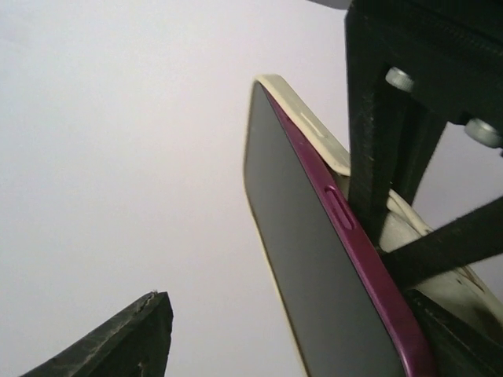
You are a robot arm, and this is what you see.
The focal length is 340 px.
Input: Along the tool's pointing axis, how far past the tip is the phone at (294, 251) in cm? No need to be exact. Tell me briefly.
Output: About 4 centimetres along the axis.
